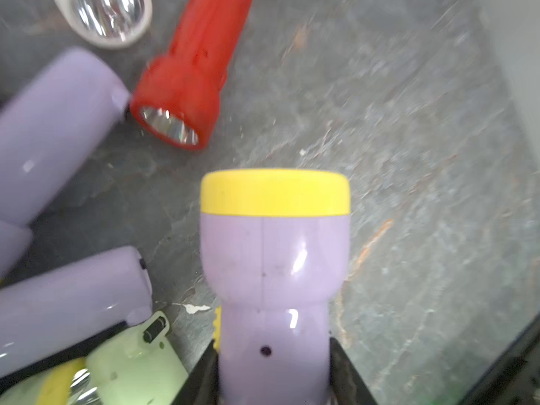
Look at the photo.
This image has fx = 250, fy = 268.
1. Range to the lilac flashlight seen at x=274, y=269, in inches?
Roughly 2.6 in.
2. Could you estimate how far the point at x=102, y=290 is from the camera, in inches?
Roughly 4.8 in.
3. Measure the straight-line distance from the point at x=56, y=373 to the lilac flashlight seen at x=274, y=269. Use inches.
Roughly 5.0 in.
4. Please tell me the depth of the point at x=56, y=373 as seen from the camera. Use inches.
Roughly 4.5 in.
